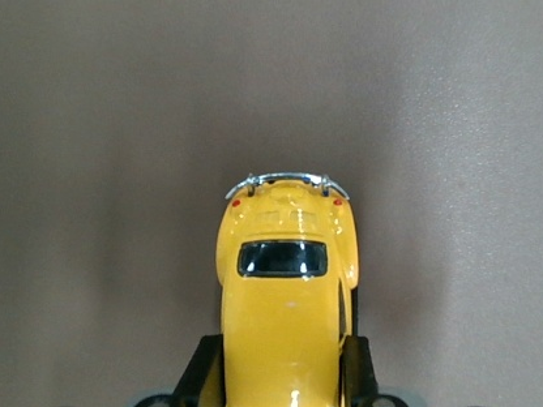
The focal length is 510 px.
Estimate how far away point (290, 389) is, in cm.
14.2
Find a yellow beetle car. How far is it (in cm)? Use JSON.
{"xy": [286, 257], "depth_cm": 14.7}
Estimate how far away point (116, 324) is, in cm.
18.1
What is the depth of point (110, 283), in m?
0.180
